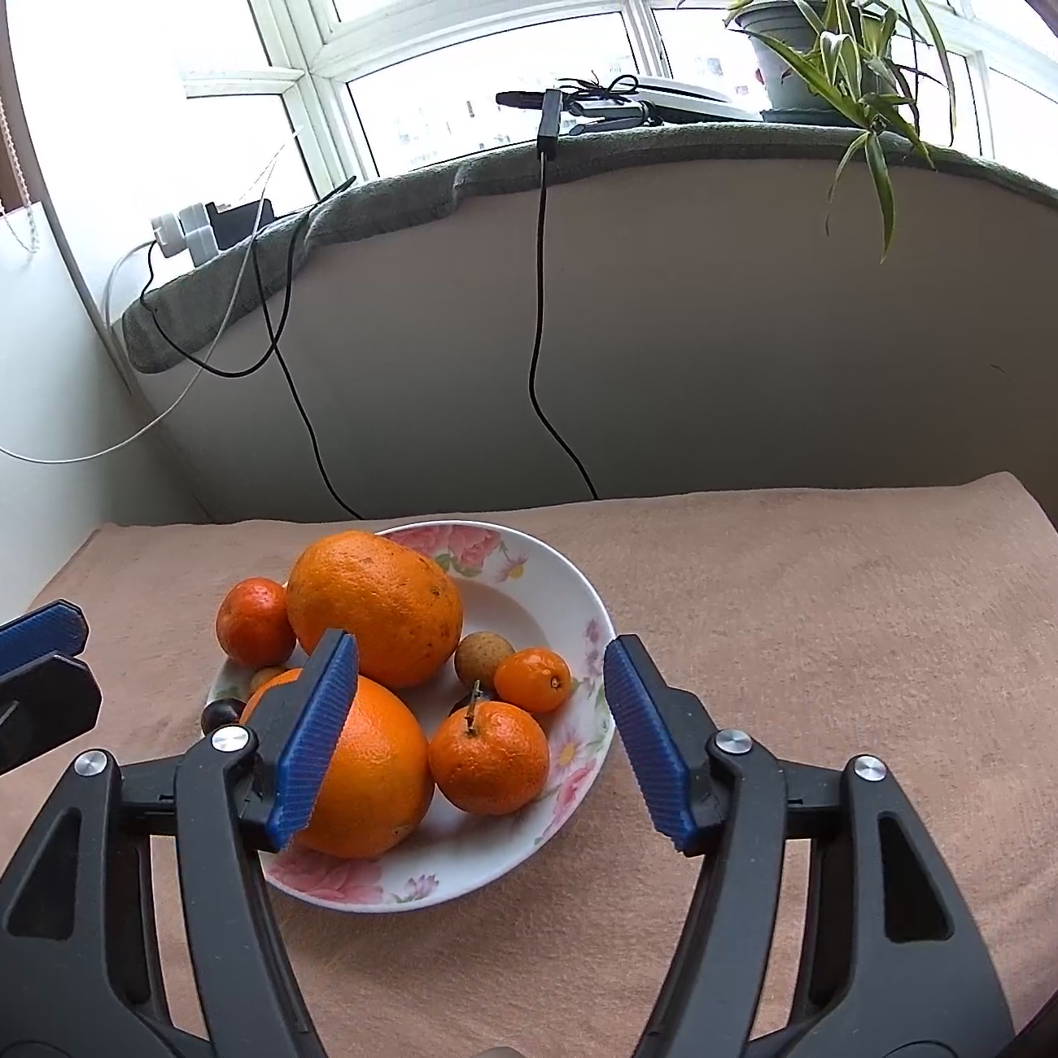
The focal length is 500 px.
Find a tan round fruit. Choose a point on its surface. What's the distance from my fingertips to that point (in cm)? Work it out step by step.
Where the fingertips would meet: pixel (481, 652), depth ≈ 12.9 cm
Tan round fruit: pixel (480, 652), depth ≈ 18.9 cm
Ahead = object depth - fingertip depth = 18.9 - 12.9 = 6.0 cm
Right of the fingertips ≈ 0.0 cm
Down from the fingertips ≈ 1.7 cm
Distance = √(ahead² + right² + down²) = √(6.0² + 0.0² + 1.7²) = 6.2 cm
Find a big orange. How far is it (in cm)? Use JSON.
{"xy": [376, 791], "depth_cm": 12.7}
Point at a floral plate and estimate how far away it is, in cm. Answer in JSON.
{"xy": [521, 589], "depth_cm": 21.4}
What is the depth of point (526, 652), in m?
0.171
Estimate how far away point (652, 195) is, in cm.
26.8
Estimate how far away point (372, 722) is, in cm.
14.0
